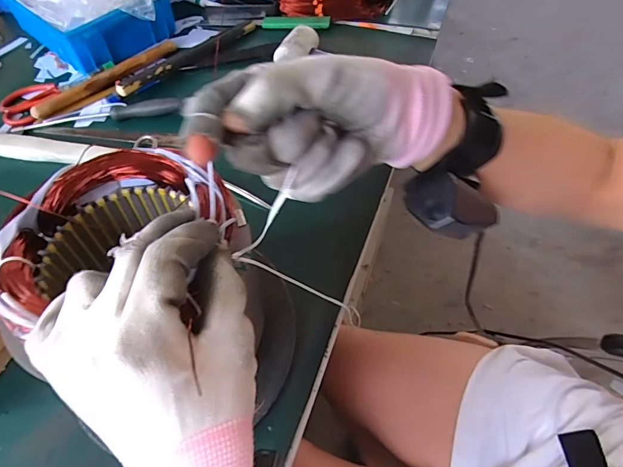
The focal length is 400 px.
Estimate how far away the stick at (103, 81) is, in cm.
62.9
